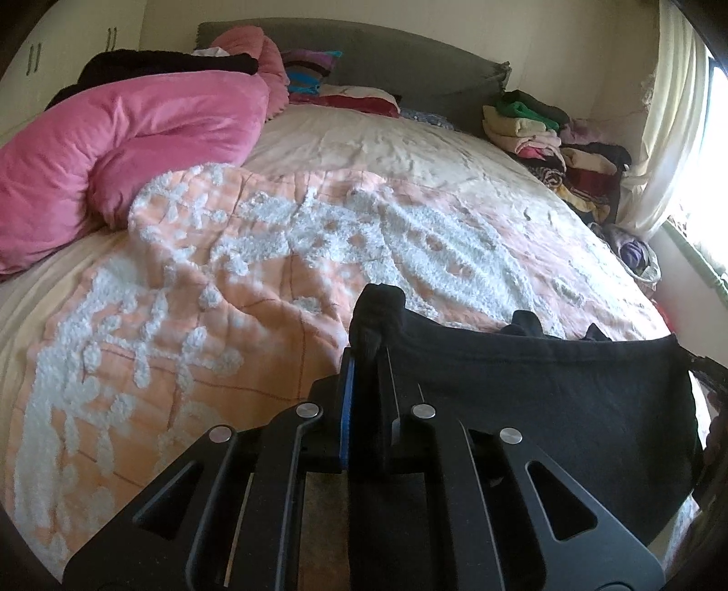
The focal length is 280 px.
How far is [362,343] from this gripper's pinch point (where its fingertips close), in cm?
1.1

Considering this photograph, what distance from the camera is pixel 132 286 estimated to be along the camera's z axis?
0.18 meters

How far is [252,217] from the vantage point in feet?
0.96

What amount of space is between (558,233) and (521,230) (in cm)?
18.3

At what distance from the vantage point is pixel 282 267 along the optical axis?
0.23 meters

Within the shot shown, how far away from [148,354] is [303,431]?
141 millimetres

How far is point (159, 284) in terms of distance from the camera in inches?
7.10

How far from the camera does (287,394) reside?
0.14 m

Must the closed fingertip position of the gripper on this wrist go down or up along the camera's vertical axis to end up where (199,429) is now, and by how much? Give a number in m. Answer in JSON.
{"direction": "down", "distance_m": 0.040}

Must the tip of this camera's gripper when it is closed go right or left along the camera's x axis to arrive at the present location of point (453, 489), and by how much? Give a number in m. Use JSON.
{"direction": "right", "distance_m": 0.019}

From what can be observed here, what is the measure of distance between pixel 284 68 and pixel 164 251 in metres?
1.51

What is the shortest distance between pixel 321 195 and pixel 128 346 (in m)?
0.29

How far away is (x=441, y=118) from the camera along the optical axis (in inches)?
56.52

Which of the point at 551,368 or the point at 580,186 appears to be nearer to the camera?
the point at 551,368

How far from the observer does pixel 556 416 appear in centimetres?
13.9

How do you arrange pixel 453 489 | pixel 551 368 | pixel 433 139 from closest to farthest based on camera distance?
pixel 453 489 < pixel 551 368 < pixel 433 139

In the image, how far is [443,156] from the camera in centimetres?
75.2

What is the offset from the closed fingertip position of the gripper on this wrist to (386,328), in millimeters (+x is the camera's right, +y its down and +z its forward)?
(12, -15, 16)

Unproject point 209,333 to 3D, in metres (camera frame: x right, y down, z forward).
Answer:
(-0.099, 0.028, 0.161)

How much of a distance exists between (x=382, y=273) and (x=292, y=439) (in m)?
0.20

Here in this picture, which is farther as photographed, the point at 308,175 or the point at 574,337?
the point at 308,175

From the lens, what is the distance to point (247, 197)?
0.31 m

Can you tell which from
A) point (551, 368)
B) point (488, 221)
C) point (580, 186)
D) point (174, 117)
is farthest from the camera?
point (580, 186)

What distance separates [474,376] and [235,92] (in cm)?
52.7

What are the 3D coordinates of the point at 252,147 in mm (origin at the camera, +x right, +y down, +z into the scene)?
(-194, -250, 420)

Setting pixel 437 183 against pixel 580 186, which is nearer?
pixel 437 183

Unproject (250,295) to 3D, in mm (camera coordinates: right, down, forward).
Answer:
(-81, 4, 191)
